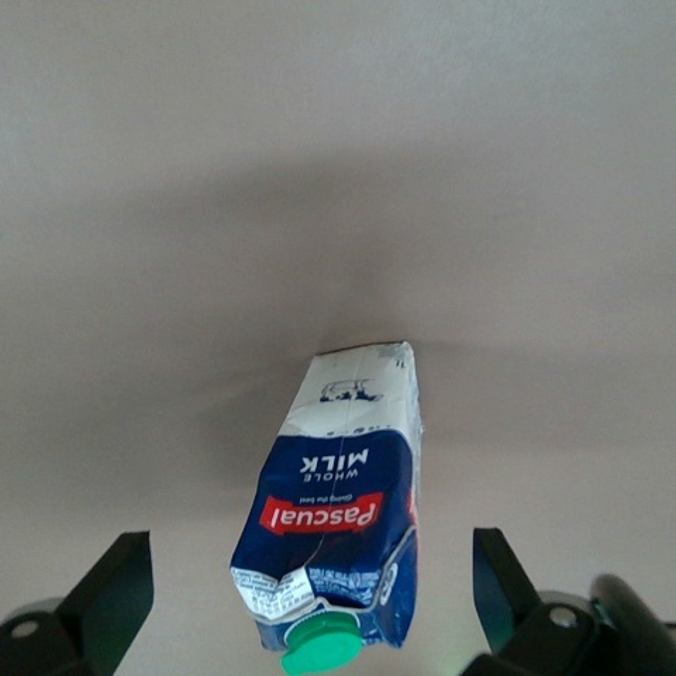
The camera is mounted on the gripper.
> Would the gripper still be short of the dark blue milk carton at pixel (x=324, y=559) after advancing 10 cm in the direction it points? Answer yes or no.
No
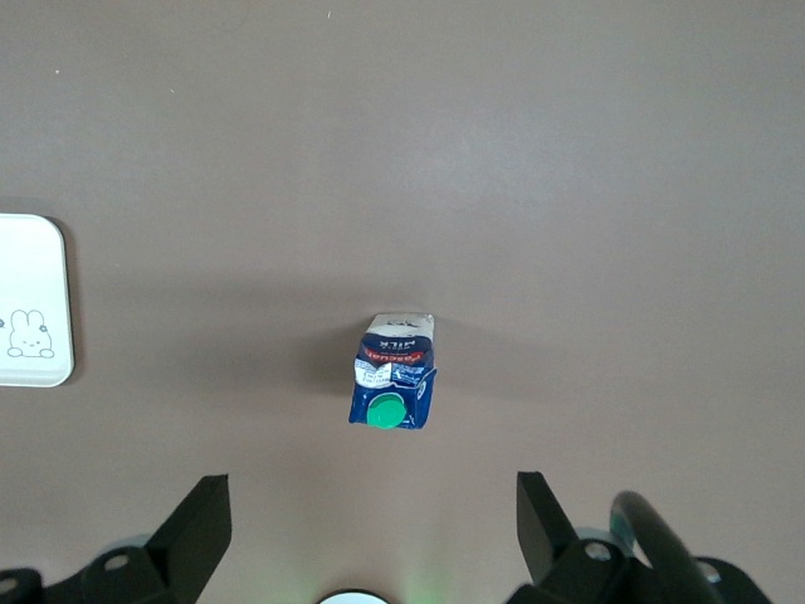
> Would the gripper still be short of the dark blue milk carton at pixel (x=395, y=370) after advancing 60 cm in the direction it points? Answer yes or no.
No
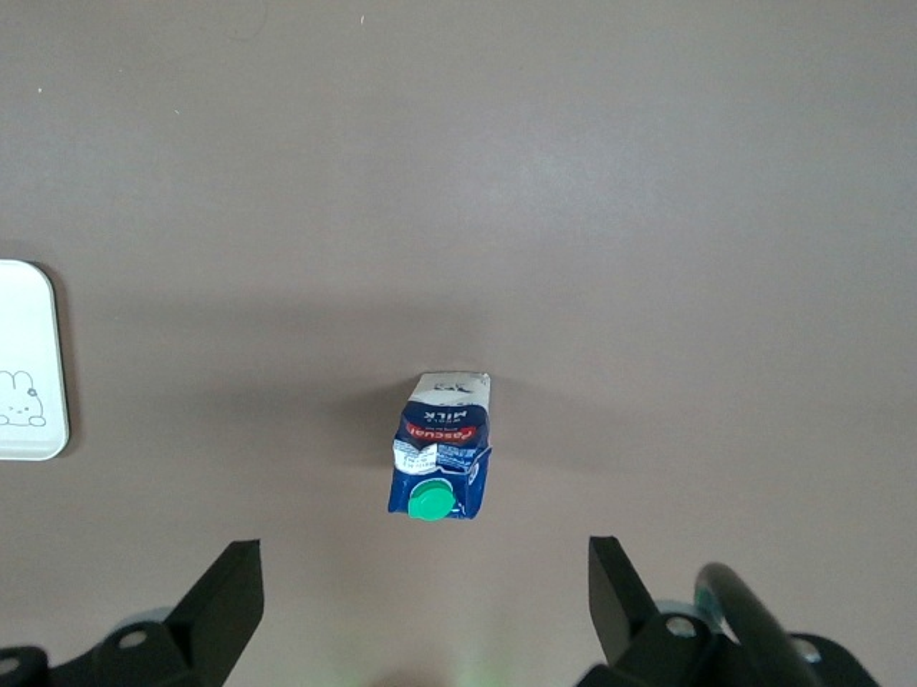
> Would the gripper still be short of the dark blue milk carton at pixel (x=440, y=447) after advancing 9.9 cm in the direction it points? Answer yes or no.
Yes
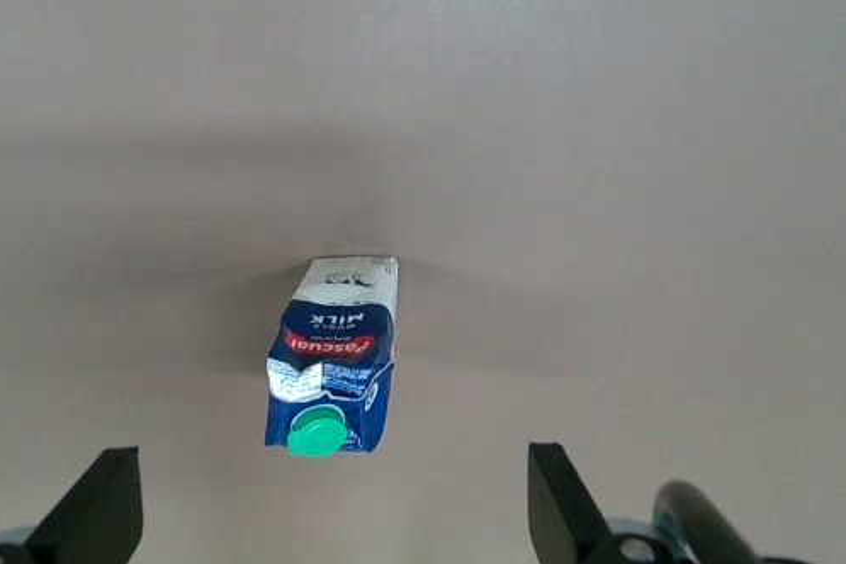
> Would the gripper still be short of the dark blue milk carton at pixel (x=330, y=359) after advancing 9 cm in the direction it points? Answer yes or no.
Yes
